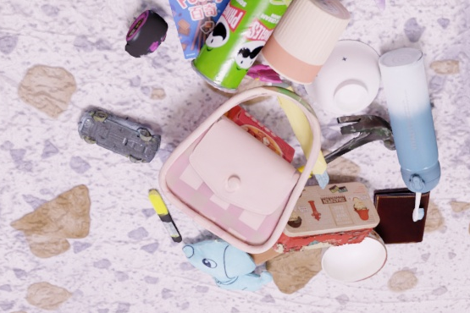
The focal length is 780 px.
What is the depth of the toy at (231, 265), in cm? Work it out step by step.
Edges: (197, 241), (257, 290)
Real size across the line of sight ≈ 13.2 cm
Size in pixels = √((257 - 197)² + (290 - 241)²) = 77 px
Depth = focal length × real size / size in pixels = 780 × 13.2 / 77 = 133.7 cm
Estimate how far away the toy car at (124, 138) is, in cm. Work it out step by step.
Edges: (80, 117), (158, 150)
Real size across the line of sight ≈ 12.4 cm
Size in pixels = √((158 - 80)² + (150 - 117)²) = 85 px
Depth = focal length × real size / size in pixels = 780 × 12.4 / 85 = 113.8 cm
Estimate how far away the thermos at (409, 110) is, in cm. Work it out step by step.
Edges: (398, 48), (422, 192)
Real size across the line of sight ≈ 21.7 cm
Size in pixels = √((422 - 398)² + (192 - 48)²) = 146 px
Depth = focal length × real size / size in pixels = 780 × 21.7 / 146 = 115.9 cm
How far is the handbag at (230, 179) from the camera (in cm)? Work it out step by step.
Edges: (286, 89), (206, 229)
Real size across the line of sight ≈ 22.7 cm
Size in pixels = √((286 - 206)² + (229 - 89)²) = 161 px
Depth = focal length × real size / size in pixels = 780 × 22.7 / 161 = 110.0 cm
